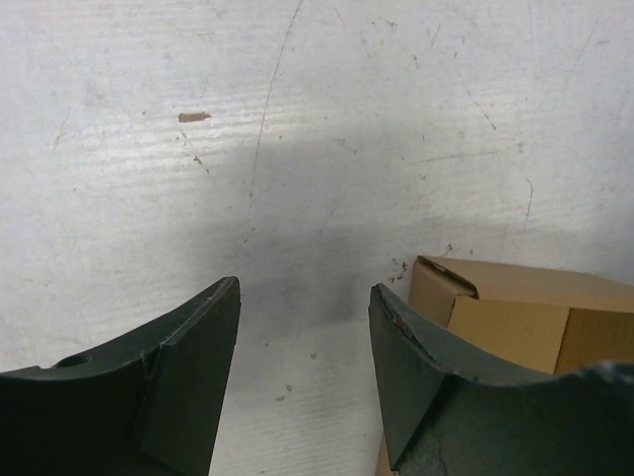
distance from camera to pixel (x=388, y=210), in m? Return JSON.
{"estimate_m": 0.179}
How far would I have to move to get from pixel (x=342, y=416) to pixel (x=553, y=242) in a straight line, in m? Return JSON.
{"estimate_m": 0.135}
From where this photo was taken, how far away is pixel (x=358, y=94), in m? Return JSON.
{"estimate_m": 0.169}
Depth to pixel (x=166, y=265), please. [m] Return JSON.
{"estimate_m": 0.169}
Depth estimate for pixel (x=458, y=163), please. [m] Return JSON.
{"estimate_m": 0.181}
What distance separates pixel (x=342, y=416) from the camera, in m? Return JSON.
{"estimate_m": 0.194}
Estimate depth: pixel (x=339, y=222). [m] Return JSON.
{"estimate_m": 0.177}
